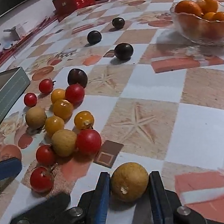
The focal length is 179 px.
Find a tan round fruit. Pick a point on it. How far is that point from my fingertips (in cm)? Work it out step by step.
Where the fingertips would meet: at (129, 182), depth ≈ 12.9 cm
Tan round fruit: at (130, 182), depth ≈ 10.8 cm
Forward = object depth − fingertip depth = 10.8 − 12.9 = -2.1 cm
Right of the fingertips ≈ 0.0 cm
Down from the fingertips ≈ -0.6 cm
Total distance = √(forward² + right² + down²) = √((-2.1)² + 0.0² + (-0.6)²) = 2.2 cm
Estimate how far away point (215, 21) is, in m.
0.167
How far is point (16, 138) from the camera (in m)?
0.198
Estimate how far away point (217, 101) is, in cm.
15.7
